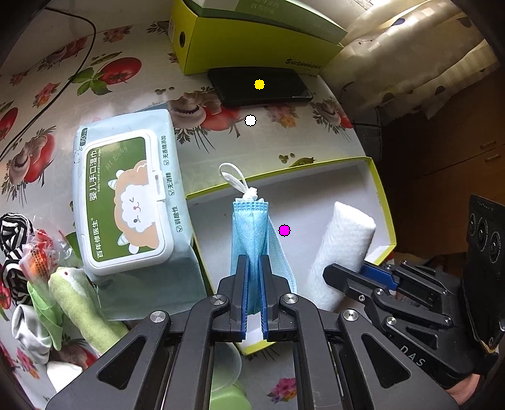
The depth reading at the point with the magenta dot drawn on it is 0.214 m.
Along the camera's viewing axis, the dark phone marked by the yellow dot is 0.239 m out.
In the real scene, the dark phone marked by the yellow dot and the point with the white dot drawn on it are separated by 0.067 m, point to point.
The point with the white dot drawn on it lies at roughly 0.231 m from the camera.
